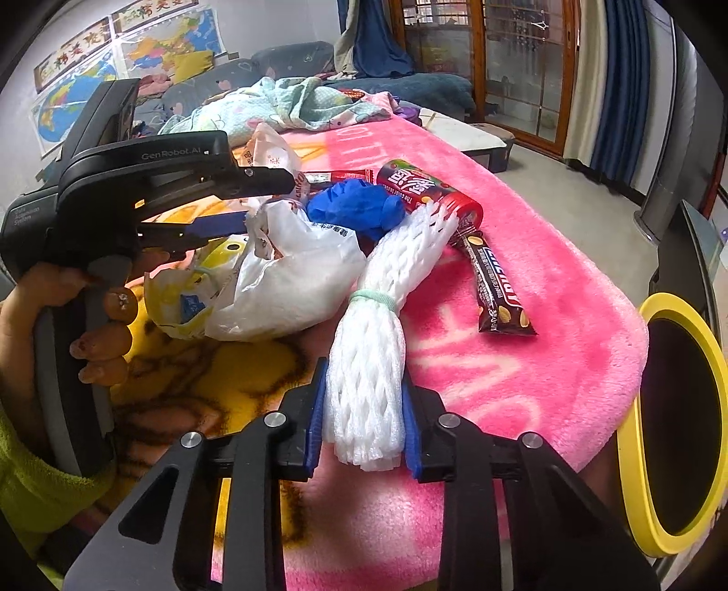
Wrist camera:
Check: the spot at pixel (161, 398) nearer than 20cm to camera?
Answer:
yes
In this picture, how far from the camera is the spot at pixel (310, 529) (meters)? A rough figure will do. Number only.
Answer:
0.08
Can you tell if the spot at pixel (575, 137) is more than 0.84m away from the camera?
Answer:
yes
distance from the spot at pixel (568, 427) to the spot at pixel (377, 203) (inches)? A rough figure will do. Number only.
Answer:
6
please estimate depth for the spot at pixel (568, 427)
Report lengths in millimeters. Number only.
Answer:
96
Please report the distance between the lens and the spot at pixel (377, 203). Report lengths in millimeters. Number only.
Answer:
151
